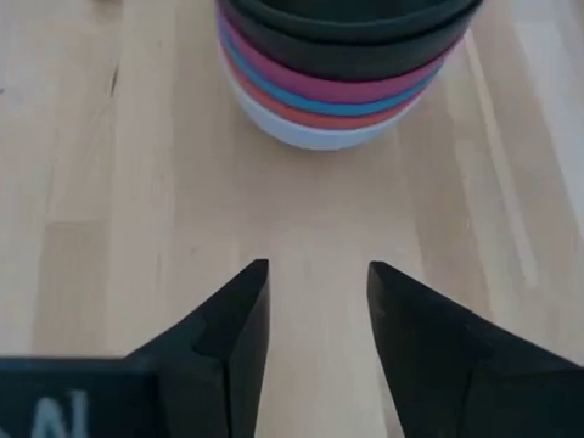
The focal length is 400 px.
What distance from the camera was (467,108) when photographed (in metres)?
0.362

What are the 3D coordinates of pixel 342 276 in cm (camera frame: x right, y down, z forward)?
(3.8, 4.4, 29.8)

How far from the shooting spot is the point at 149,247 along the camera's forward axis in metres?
0.285

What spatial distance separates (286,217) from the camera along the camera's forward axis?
1.006 feet

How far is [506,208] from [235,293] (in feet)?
1.040

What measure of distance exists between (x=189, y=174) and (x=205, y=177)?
1.3 centimetres

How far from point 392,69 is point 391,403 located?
217 mm

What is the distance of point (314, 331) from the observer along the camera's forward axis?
0.283 meters

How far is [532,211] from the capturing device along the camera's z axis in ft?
1.107

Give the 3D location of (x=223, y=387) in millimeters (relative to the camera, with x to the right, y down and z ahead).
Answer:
(-11, 26, 60)

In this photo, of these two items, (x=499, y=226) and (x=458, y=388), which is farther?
(x=499, y=226)

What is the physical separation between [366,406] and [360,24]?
238 mm

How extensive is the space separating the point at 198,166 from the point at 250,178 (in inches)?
1.64

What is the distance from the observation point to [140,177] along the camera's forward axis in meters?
0.301

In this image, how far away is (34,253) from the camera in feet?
0.895

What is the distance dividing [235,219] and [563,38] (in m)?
0.382

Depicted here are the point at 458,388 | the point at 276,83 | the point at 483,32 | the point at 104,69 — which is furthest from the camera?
the point at 483,32

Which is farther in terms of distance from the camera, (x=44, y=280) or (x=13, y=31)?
(x=13, y=31)

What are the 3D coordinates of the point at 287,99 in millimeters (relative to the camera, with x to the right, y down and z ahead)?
(-3, -71, 234)

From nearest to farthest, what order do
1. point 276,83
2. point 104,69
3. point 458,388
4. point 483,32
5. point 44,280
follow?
1. point 458,388
2. point 276,83
3. point 44,280
4. point 104,69
5. point 483,32

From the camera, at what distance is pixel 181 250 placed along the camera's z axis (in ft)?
0.945

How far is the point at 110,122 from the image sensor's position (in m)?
0.312

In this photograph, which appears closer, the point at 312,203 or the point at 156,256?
the point at 156,256
